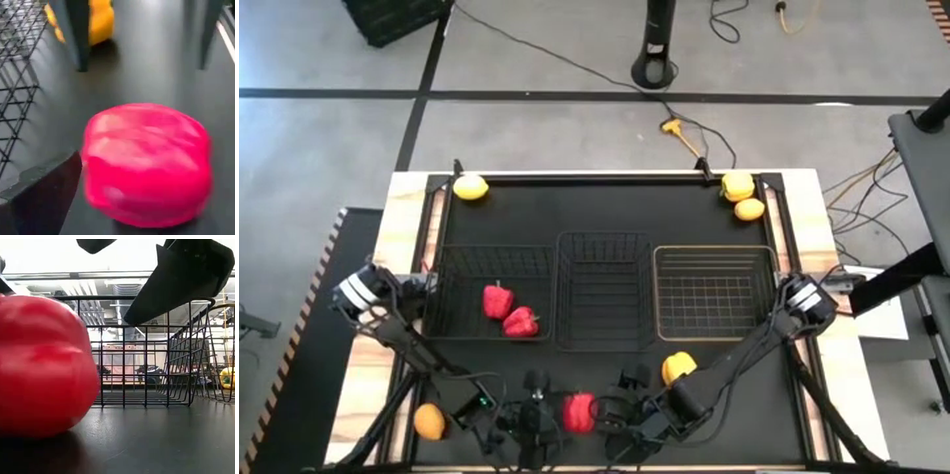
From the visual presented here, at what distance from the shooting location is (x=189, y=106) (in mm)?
220

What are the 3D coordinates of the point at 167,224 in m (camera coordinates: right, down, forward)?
(0.031, 0.066, 0.125)

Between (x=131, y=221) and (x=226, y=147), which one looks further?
(x=226, y=147)

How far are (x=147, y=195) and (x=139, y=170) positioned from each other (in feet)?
0.046

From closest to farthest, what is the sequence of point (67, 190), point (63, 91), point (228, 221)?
point (67, 190) < point (228, 221) < point (63, 91)

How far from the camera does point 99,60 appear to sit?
0.296 meters

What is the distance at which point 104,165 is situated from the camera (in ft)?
0.380

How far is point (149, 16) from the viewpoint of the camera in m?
0.347

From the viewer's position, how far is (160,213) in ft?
0.375

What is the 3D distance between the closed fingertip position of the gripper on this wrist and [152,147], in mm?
11

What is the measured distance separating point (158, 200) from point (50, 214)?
0.179ft

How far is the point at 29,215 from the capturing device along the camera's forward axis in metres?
0.069

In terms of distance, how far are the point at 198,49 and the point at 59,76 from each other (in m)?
0.215

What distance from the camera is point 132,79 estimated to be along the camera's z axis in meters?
0.261

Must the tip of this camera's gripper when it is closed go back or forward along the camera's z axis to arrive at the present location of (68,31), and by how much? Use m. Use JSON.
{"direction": "forward", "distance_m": 0.026}

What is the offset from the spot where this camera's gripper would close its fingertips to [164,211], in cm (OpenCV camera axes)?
(0.3, 3.2, 0.6)

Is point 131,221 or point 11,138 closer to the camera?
point 131,221

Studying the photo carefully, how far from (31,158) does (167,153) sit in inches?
6.01

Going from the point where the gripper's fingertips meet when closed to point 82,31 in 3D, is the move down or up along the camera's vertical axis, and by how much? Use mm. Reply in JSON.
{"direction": "up", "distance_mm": 74}

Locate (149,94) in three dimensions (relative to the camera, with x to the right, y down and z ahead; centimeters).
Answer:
(3.8, -2.7, 24.0)

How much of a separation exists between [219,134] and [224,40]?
0.160 meters

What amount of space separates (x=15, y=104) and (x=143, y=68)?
0.162 m

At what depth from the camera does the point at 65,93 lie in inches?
10.45

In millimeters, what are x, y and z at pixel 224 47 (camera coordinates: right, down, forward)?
(145, -94, 269)

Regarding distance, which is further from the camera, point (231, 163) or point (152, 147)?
point (231, 163)

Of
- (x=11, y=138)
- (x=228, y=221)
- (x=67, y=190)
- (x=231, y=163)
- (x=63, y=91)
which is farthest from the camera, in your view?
(x=63, y=91)

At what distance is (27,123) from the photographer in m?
0.247
